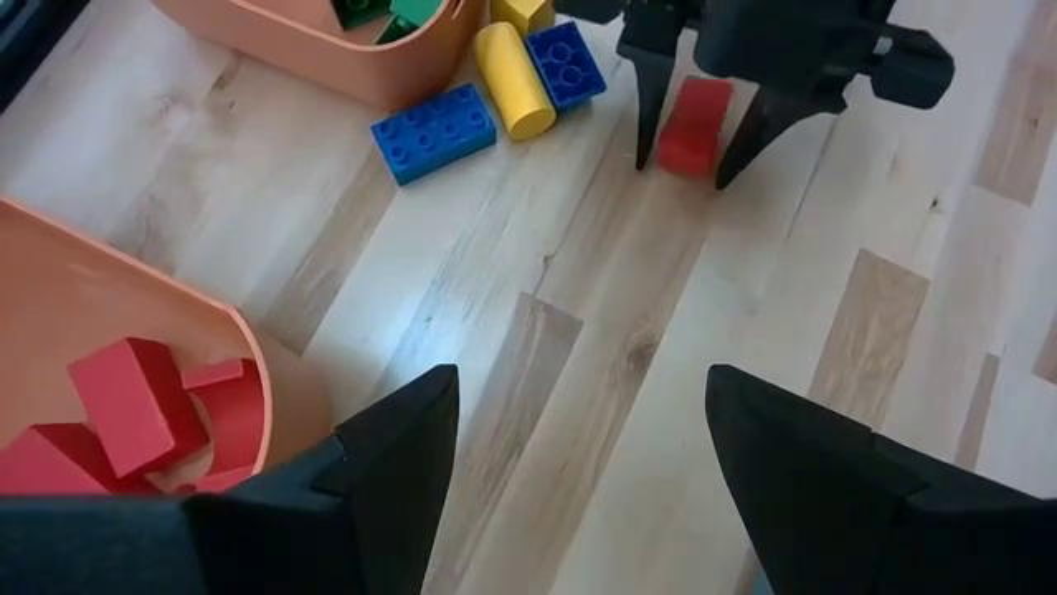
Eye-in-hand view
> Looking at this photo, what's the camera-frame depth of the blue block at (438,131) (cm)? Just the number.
30.0
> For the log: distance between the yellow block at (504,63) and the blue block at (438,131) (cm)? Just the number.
5.4
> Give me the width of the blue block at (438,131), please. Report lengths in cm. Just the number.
3.5
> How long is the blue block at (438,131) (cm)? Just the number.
6.2
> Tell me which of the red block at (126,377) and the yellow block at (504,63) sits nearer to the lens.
red block
